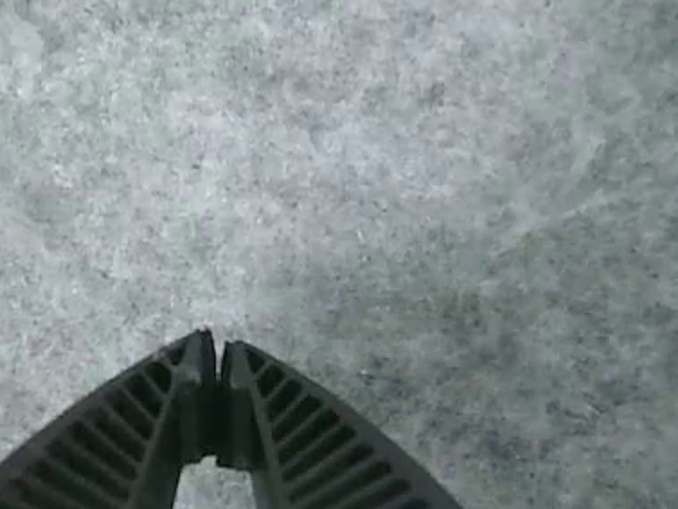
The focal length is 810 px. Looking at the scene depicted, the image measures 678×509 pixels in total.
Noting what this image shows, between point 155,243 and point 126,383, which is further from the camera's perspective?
point 155,243

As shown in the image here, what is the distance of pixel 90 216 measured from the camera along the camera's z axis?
155 mm

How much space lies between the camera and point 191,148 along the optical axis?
0.511ft

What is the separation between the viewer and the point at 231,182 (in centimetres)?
15.4

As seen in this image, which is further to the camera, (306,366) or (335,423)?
(306,366)

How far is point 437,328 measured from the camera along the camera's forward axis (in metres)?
0.15

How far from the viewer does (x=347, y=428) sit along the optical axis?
10.5cm

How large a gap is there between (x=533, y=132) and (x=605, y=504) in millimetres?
65

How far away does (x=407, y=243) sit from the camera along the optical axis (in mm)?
149

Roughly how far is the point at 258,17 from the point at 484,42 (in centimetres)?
4.4

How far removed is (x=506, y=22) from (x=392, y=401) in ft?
0.24

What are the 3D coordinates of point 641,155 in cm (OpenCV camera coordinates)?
(5.3, -1.8, 14.8)

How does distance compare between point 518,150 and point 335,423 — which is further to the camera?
point 518,150

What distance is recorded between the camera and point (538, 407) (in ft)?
0.47

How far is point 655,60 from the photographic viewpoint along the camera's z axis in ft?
0.50

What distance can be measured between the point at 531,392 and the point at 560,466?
0.50 inches

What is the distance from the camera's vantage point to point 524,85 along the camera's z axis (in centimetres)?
15.3

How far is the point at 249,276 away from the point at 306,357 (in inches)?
0.73

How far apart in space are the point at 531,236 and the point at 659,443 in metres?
0.04

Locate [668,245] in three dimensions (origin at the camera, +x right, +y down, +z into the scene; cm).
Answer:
(5.6, -0.2, 14.5)

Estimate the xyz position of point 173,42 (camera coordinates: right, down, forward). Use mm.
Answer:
(-33, -43, 160)
